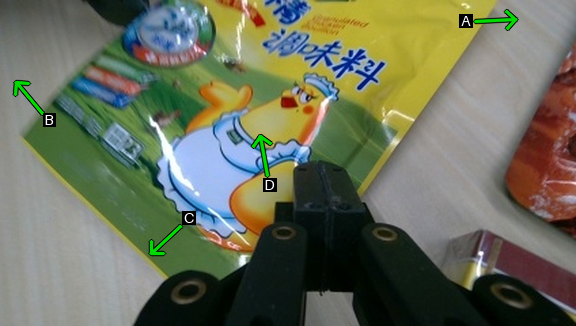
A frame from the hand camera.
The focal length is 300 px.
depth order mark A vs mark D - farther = Mark A
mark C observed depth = 10.9 cm
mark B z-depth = 16.2 cm
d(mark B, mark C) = 13.7 cm
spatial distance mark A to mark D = 15.4 cm
